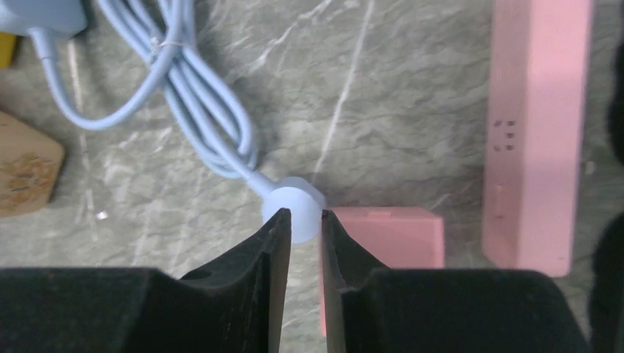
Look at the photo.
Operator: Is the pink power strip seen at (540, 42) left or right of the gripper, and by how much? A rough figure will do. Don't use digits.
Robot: right: eleven centimetres
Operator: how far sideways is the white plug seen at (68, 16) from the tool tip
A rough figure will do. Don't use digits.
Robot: left: sixteen centimetres
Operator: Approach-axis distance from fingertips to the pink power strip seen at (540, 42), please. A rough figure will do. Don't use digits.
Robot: six centimetres
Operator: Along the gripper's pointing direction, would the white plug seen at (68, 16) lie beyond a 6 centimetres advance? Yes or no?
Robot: yes
